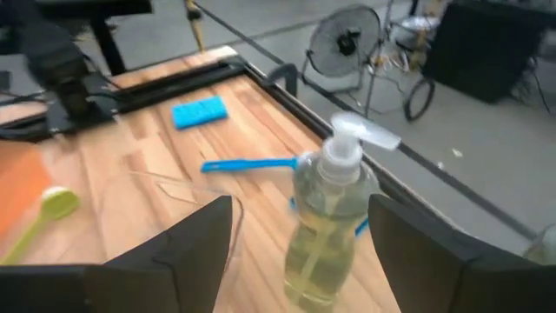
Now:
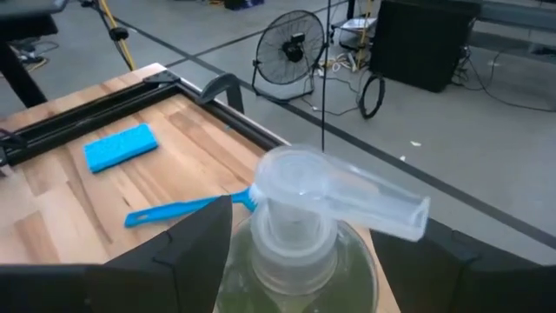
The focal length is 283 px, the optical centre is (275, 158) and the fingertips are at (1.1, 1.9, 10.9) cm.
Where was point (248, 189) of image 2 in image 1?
[296, 158]
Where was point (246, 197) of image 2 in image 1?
[293, 163]
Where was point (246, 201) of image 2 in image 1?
[294, 165]
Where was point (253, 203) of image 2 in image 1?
[299, 167]
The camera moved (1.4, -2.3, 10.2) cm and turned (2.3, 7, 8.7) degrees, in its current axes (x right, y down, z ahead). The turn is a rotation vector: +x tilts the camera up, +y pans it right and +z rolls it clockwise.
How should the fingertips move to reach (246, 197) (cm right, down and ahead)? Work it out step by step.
Match in image 1: (293, 163)
Lens distortion: small
With the camera's turn undone = (293, 163) rotated by (-2.3, -7, -8.7) degrees = (260, 174)
Parallax in y = 174 − 197 = -23 px
Pixels from centre = 174 − 158 = 16 px
Depth = (focal length × move down − pixels from centre × move ahead) / parallax = (283 × (-2.3) − 16 × 10.2) / (-23) = (-650.9 − 163.2) / (-23) = -814.1 / (-23) = 35.4 cm
Right of the camera = (x − centre x) × depth / focal length = (246 − 275) × 35.4 / 283 = -3.6 cm
Down from the camera = (y − centre y) × depth / focal length = (197 − 158) × 35.4 / 283 = 4.9 cm
From the fingertips = (right, down, depth) − fingertips = (-3.6, 4.9, 35.4) − (1.1, 1.9, 10.9) = (-4.7, 3.0, 24.5) cm
Would closing now pinch that exact spot? no
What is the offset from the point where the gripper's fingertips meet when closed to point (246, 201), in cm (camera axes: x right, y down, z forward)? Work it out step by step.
Match in image 1: (294, 165)
Lens distortion: small
With the camera's turn undone = (294, 165) rotated by (-2.3, -7, -8.7) degrees = (261, 176)
Parallax in y = 176 − 201 = -25 px
Pixels from centre = 176 − 158 = 18 px
Depth = (focal length × move down − pixels from centre × move ahead) / parallax = (283 × (-2.3) − 18 × 10.2) / (-25) = (-650.9 − 183.6) / (-25) = -834.5 / (-25) = 33.4 cm
Right of the camera = (x − centre x) × depth / focal length = (246 − 275) × 33.4 / 283 = -3.4 cm
Down from the camera = (y − centre y) × depth / focal length = (201 − 158) × 33.4 / 283 = 5.1 cm
From the fingertips = (right, down, depth) − fingertips = (-3.4, 5.1, 33.4) − (1.1, 1.9, 10.9) = (-4.5, 3.2, 22.5) cm
Would closing now pinch that exact spot? no
